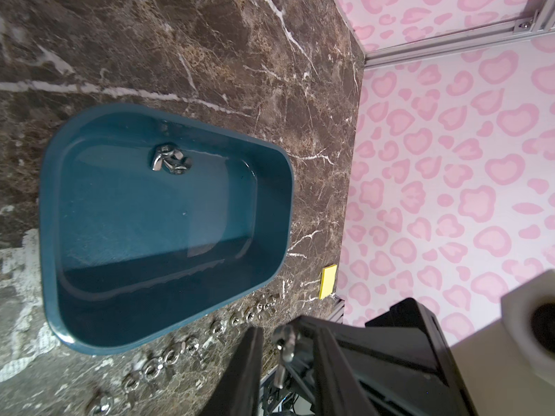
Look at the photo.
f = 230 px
(1) distance from camera to the spot at pixel 287,225 (centimeters)?
Solution: It's roughly 32.2cm from the lens.
(2) Determine the distance from the spot at pixel 287,225 to the spot at pixel 457,157. In centimeters, please.
Solution: Estimated: 55.4cm.
(3) What's the depth to the spot at pixel 195,241 (centimeters)?
Solution: That's 28.1cm.
(4) I'm trying to tell which is farther from the camera, the spot at pixel 326,205 or the spot at pixel 383,141.
Solution: It's the spot at pixel 383,141.
